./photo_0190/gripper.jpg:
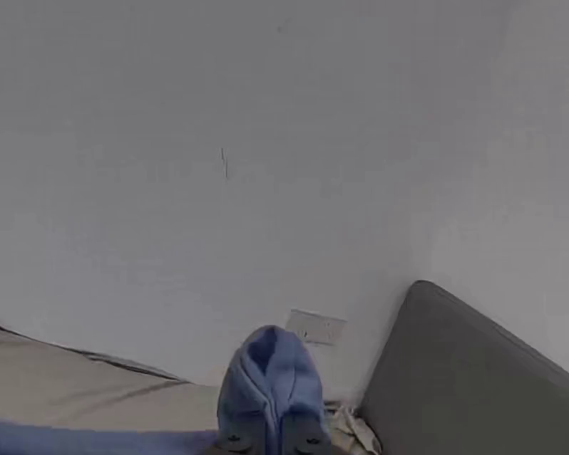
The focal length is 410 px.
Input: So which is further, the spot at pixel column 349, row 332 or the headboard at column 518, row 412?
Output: The spot at pixel column 349, row 332
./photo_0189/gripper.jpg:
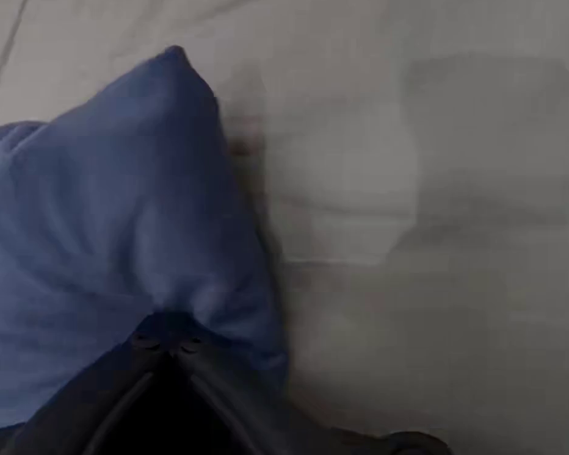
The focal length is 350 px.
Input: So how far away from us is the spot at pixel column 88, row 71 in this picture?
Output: 0.154 m
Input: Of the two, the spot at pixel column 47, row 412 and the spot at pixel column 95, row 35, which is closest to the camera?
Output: The spot at pixel column 47, row 412
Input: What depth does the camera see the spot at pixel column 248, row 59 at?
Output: 0.103 m
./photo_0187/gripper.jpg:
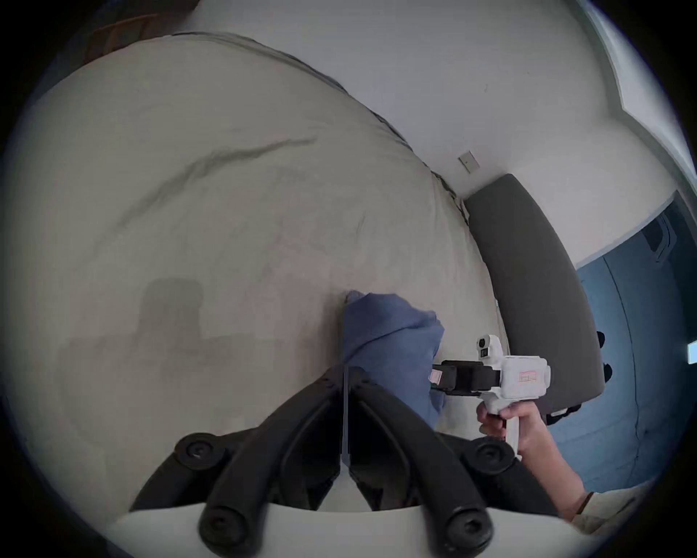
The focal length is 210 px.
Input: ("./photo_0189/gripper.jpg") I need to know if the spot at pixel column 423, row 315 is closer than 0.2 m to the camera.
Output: Yes
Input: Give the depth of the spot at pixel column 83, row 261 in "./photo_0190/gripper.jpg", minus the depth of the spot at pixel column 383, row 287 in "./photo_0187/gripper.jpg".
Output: 0.719 m
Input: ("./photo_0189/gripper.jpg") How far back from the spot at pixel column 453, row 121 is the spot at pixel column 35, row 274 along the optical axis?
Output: 0.026 m
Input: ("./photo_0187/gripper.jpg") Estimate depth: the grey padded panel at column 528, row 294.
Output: 0.805 m
